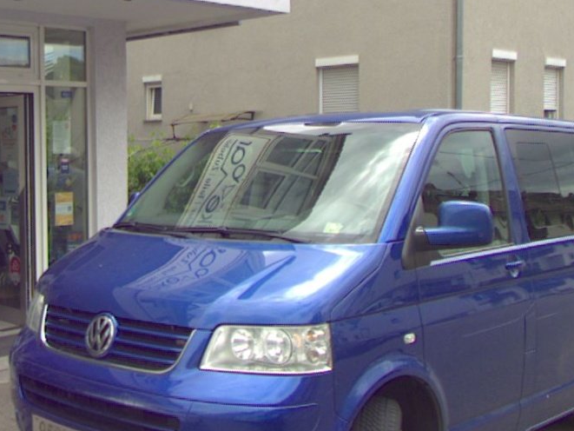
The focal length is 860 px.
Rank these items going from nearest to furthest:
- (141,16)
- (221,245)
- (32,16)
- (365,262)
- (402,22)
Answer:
(365,262) < (221,245) < (32,16) < (141,16) < (402,22)

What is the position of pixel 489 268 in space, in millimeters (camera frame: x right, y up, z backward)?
(903, -232, -4380)

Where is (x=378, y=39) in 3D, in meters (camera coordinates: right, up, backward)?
(1.30, 2.55, -13.59)

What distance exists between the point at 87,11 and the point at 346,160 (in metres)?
3.51

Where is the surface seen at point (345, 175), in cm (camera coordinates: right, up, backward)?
(33, 24, -554)

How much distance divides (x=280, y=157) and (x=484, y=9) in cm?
859

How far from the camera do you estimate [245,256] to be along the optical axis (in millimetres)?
3675

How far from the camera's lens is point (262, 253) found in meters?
3.70

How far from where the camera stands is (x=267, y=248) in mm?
3777

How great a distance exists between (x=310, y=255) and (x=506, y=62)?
11.2 m

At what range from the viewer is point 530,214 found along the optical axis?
189 inches

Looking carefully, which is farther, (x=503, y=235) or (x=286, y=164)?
(x=286, y=164)

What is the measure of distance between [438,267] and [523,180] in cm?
106

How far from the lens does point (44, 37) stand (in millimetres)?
7575

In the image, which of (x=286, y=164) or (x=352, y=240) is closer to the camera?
(x=352, y=240)

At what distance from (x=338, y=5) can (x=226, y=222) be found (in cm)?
1041

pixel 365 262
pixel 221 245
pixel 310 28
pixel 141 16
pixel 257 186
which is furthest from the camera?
pixel 310 28

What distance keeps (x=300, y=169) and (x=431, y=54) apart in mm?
7811

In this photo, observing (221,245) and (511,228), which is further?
(511,228)

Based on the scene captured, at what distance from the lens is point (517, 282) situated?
4.64 m

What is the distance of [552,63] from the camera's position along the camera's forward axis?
15731 mm

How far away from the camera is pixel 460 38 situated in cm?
1299

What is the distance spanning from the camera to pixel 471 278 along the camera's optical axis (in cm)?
420
